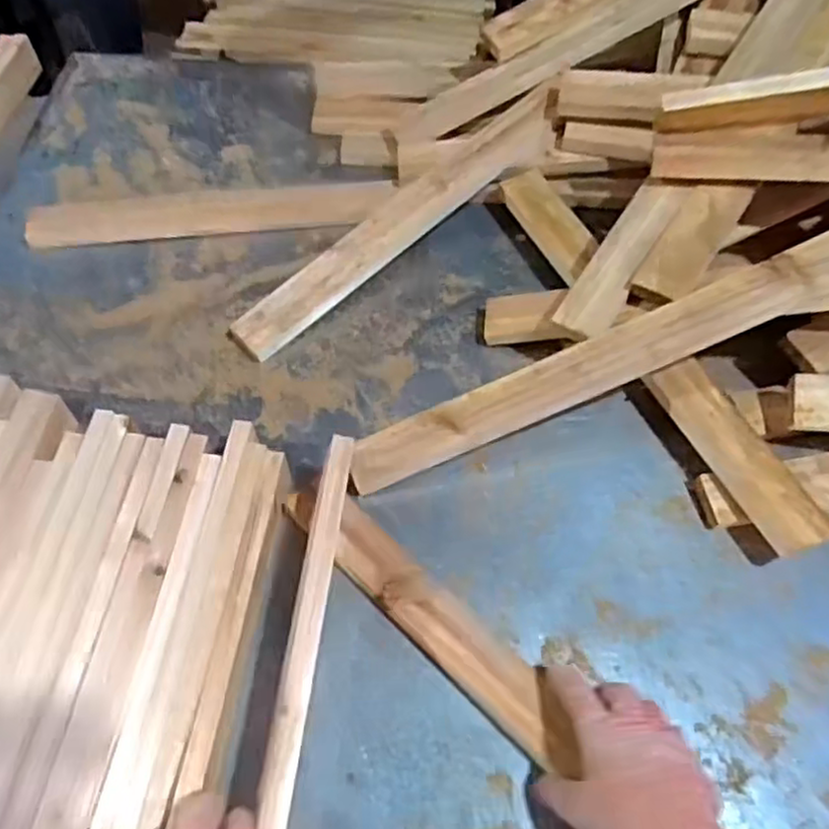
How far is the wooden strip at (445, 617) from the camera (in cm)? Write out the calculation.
Edge pixels: (303, 488), (579, 760)
Actual size ≈ 33.4 cm
Size in pixels = √((579 − 303)² + (760 − 488)²) = 388 px
Focal length ≈ 700 px
Depth = focal length × actual size / size in pixels = 700 × 33.4 / 388 = 60.3 cm
